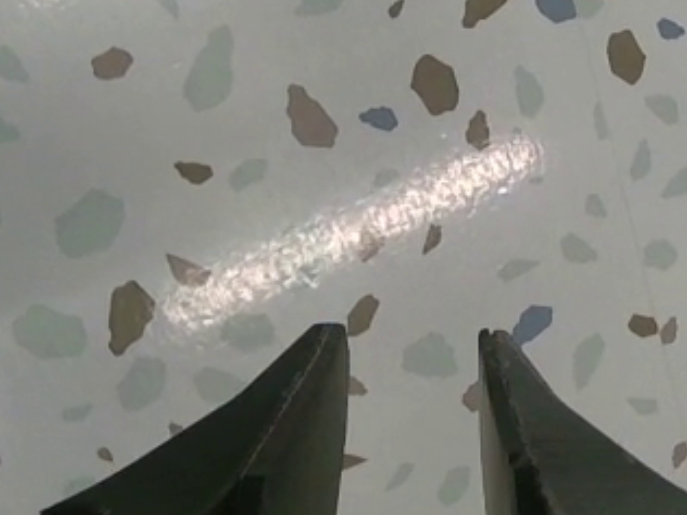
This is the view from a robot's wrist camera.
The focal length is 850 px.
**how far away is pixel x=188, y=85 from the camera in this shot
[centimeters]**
23.4 cm, roughly.

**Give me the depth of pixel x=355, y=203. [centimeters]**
The depth is 25.6 cm.

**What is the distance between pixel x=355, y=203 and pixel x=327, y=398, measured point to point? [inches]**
roughly 5.4 in

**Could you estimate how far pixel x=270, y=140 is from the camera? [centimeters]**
Roughly 24.4 cm.

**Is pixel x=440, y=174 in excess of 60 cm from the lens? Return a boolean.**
false

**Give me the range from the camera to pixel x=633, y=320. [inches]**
It's about 11.7 in away.

